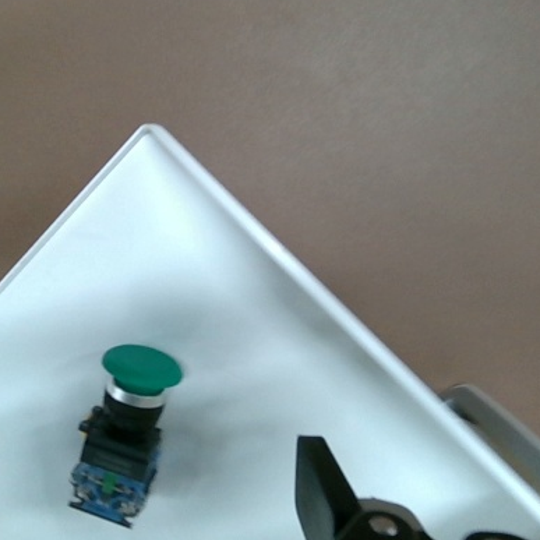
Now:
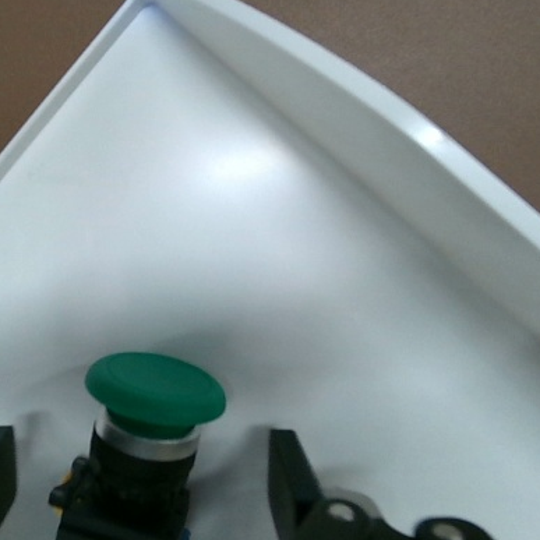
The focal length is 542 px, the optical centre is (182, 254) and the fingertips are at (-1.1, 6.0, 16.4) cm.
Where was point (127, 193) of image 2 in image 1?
[131, 246]
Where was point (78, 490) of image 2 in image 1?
[95, 424]
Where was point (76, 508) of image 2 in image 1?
[93, 433]
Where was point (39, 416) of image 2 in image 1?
[74, 379]
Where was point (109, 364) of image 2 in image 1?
[115, 352]
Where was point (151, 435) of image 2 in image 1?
[139, 393]
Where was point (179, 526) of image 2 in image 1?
[153, 446]
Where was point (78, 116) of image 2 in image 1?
[102, 198]
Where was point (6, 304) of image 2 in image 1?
[54, 311]
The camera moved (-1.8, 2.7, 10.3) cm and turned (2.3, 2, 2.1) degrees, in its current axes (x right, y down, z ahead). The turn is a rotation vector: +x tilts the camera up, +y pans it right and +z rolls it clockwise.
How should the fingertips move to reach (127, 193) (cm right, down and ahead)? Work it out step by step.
Match in image 1: (131, 246)
Lens distortion: small
With the camera's turn undone = (131, 246) rotated by (-2.3, -2, -2.1) degrees = (112, 270)
Parallax in y = 270 − 193 = 77 px
Pixels from centre = 270 − 254 = 16 px
Depth = (focal length × move down − pixels from centre × move ahead) / parallax = (542 × 2.7 − 16 × 10.3) / 77 = (1463.4 − 164.8) / 77 = 1298.6 / 77 = 16.9 cm
Right of the camera = (x − centre x) × depth / focal length = (127 − 182) × 16.9 / 542 = -1.7 cm
Down from the camera = (y − centre y) × depth / focal length = (193 − 254) × 16.9 / 542 = -1.9 cm
Offset = (right, down, depth) − fingertips = (-1.7, -1.9, 16.9) − (-1.1, 6.0, 16.4) = (-0.6, -7.9, 0.5) cm
Between the fingers? no
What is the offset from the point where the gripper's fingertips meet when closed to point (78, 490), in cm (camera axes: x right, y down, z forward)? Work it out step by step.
Match in image 1: (95, 424)
Lens distortion: small
With the camera's turn undone = (95, 424) rotated by (-2.3, -2, -2.1) degrees = (81, 453)
Parallax in y = 453 − 490 = -37 px
Pixels from centre = 453 − 254 = 199 px
Depth = (focal length × move down − pixels from centre × move ahead) / parallax = (542 × 2.7 − 199 × 10.3) / (-37) = (1463.4 − 2049.7) / (-37) = -586.3 / (-37) = 15.8 cm
Right of the camera = (x − centre x) × depth / focal length = (78 − 182) × 15.8 / 542 = -3.0 cm
Down from the camera = (y − centre y) × depth / focal length = (490 − 254) × 15.8 / 542 = 6.9 cm
Offset = (right, down, depth) − fingertips = (-3.0, 6.9, 15.8) − (-1.1, 6.0, 16.4) = (-1.9, 0.9, -0.6) cm
Between the fingers? yes
